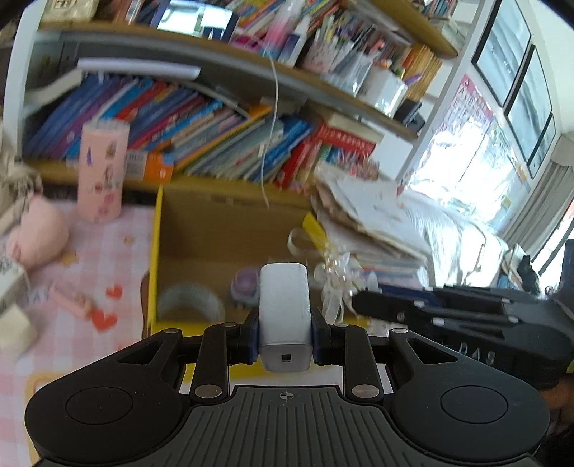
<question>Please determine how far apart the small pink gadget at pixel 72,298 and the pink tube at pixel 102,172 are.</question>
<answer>19.2 cm.</answer>
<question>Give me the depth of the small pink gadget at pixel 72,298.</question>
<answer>24.0 cm.</answer>
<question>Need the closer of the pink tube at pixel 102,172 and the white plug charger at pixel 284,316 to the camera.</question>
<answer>The white plug charger.</answer>
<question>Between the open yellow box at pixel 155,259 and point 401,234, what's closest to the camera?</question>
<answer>The open yellow box at pixel 155,259.</answer>
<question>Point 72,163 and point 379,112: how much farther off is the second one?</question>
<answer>15.6 cm.</answer>
